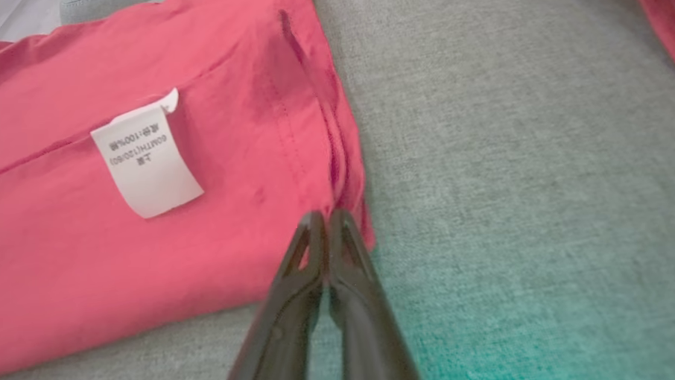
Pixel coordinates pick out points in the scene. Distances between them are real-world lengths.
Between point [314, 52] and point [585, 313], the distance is 13.1cm.
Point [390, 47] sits 15.8cm from the camera.
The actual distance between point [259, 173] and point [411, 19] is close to 10.2cm.
